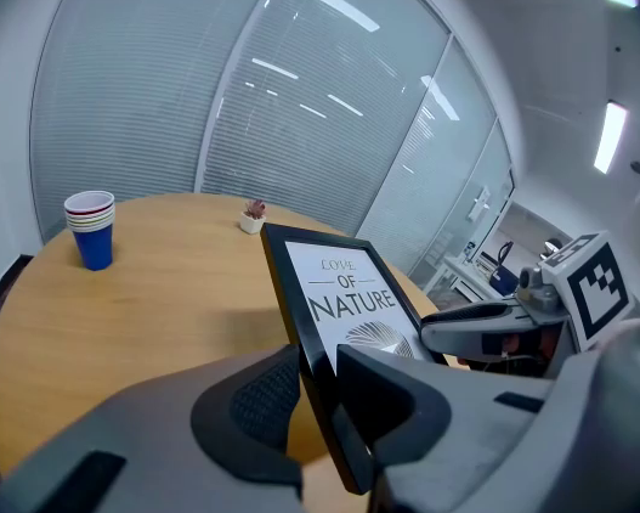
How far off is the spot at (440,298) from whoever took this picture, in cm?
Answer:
Roughly 274.9cm from the viewpoint.
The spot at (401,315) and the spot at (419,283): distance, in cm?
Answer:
About 266.3cm apart.
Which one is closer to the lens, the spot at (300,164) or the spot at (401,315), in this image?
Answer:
The nearer one is the spot at (401,315).
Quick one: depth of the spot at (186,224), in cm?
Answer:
38.2cm, roughly.
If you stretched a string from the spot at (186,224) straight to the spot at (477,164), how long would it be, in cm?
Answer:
254.5cm or so.
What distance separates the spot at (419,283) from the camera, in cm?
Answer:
242.7cm, roughly.
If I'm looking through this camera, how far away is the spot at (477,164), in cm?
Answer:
Roughly 153.0cm from the viewpoint.
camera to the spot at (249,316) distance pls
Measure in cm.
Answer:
About 25.5cm.
